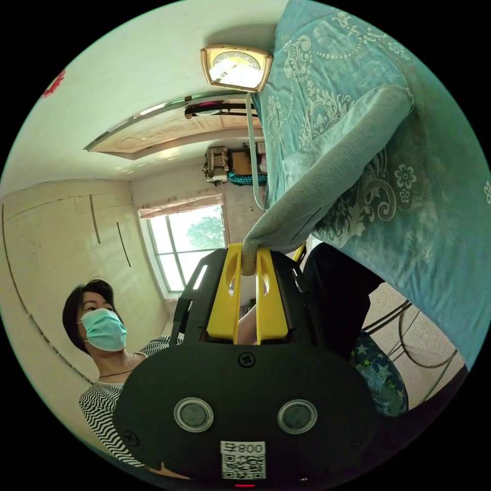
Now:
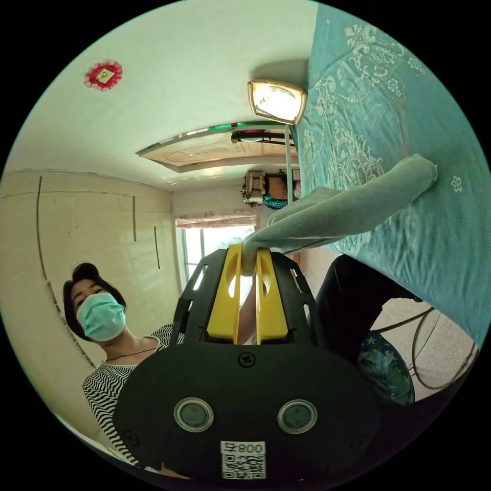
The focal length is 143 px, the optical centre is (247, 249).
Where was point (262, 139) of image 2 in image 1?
[220, 111]
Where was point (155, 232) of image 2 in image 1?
[118, 229]
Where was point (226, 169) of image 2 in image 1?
[184, 149]
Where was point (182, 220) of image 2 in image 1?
[145, 209]
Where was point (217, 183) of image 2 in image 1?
[176, 165]
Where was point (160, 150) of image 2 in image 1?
[109, 140]
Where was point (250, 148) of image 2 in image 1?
[208, 122]
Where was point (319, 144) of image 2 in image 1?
[287, 110]
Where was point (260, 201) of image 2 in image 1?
[224, 178]
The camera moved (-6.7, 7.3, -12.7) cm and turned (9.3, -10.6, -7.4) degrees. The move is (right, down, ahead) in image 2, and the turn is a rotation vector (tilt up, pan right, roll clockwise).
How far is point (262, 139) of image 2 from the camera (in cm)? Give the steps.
Match in image 1: (220, 111)
Lens distortion: too large to triangulate
Depth ≈ 132.8 cm
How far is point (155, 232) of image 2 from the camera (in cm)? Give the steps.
Match in image 1: (118, 229)
Lens distortion: too large to triangulate
Depth ≈ 354.3 cm
